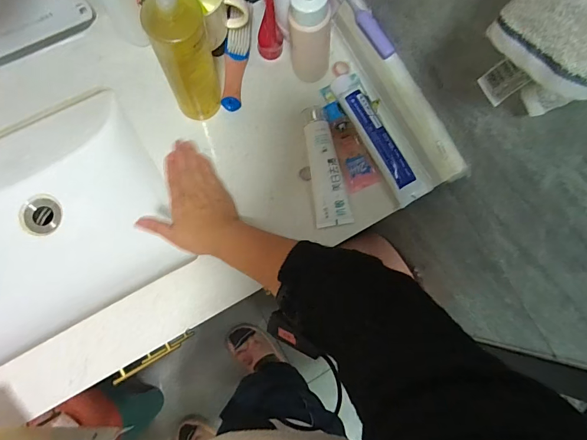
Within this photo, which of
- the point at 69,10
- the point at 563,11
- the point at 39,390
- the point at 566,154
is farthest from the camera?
the point at 69,10

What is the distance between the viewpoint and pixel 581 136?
1.178ft

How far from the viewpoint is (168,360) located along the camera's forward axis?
1.235 meters

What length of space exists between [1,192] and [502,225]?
2.546ft

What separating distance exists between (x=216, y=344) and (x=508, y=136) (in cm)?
108.6

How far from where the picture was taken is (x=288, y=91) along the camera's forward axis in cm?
58.9

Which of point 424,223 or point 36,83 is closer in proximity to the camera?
point 36,83

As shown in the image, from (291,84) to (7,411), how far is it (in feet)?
1.904

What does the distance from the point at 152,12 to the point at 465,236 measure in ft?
1.724

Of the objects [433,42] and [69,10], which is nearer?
[433,42]

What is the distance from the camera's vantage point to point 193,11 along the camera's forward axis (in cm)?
38.9

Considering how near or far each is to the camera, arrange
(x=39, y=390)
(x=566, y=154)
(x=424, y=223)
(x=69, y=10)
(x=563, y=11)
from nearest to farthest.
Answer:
1. (x=563, y=11)
2. (x=566, y=154)
3. (x=39, y=390)
4. (x=69, y=10)
5. (x=424, y=223)

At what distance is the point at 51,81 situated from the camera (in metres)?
0.565

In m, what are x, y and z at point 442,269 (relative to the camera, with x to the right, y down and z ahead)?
(0.275, 0.091, 0.713)

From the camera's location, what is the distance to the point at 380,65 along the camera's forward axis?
0.553 meters

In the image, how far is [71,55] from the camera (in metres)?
0.560

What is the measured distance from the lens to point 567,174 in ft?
1.297

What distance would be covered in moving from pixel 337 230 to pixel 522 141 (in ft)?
0.804

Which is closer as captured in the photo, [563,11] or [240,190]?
[563,11]

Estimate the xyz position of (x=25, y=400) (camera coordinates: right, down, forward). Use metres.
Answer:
(-0.330, 0.222, 0.464)

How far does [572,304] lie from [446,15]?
372mm

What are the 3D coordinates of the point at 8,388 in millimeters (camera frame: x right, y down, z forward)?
(-354, 210, 467)

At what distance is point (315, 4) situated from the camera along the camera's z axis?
458 mm
